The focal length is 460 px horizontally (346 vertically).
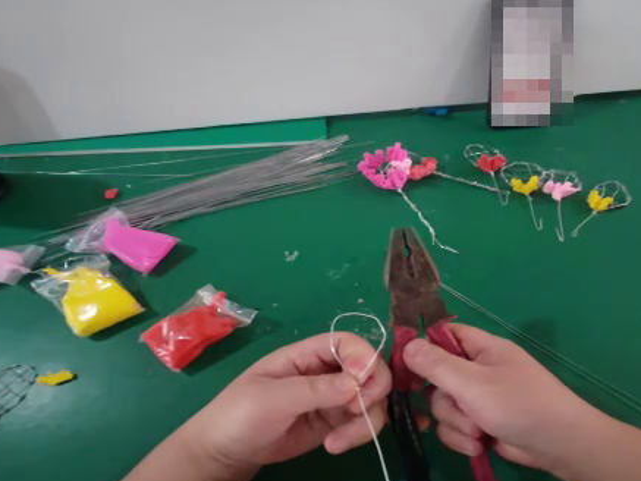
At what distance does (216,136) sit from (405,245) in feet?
1.25

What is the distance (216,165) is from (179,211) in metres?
0.09

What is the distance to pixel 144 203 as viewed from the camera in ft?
1.59

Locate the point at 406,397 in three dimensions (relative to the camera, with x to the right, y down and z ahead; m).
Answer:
(0.048, 0.116, 0.246)

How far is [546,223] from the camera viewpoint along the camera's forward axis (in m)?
0.42

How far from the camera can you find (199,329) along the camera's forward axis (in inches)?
13.70

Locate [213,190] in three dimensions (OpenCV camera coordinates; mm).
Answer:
(-107, -67, 490)

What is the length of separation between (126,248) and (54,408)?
0.17m

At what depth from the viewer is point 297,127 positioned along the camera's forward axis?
55.9 centimetres

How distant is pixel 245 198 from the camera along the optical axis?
18.71 inches

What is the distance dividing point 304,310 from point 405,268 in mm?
147

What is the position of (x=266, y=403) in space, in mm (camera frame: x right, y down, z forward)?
(-25, 103, 217)

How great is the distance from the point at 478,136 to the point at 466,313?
29.5 cm

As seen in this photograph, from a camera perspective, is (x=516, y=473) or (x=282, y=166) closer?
(x=516, y=473)

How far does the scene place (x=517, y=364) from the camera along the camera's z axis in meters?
0.22

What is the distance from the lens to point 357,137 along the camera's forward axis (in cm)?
53.8

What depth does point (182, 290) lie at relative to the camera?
40.5 cm

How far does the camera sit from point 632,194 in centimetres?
44.4

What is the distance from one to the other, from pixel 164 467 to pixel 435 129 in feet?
1.62
